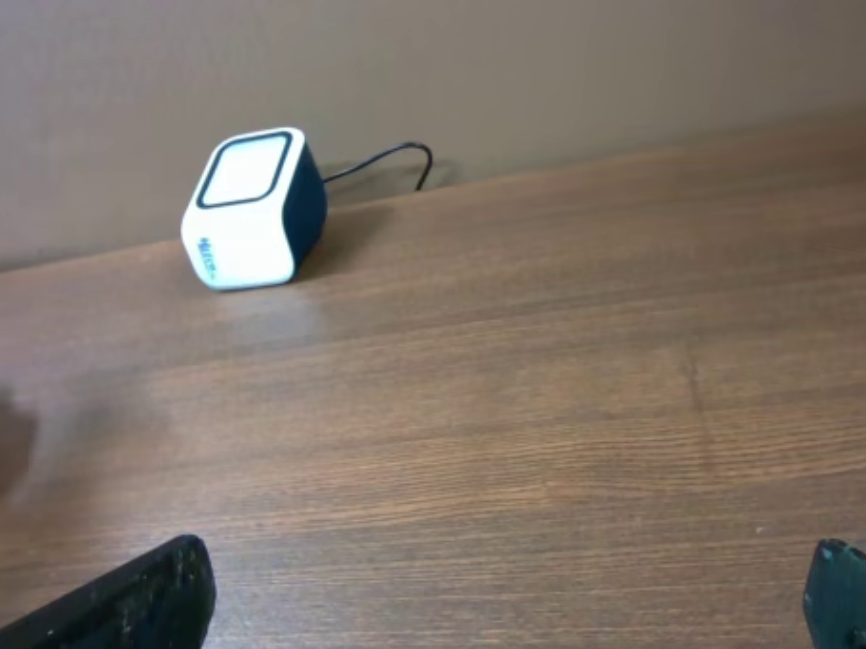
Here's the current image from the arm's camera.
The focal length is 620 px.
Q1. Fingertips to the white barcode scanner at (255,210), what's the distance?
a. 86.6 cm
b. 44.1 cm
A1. b.

